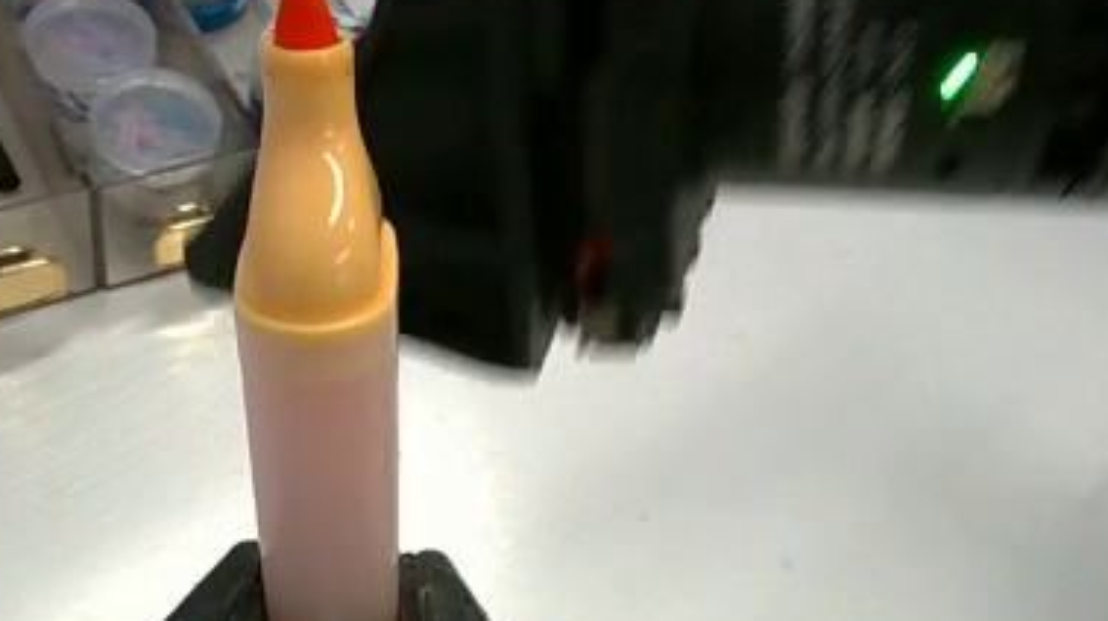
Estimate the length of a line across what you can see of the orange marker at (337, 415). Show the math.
Real size ≈ 1.4 cm
Endpoints: (247, 415), (397, 415)
Size in pixels = 397 - 247 = 150 px
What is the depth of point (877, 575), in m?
0.506
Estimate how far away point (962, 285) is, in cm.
61.0
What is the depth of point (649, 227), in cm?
17.7
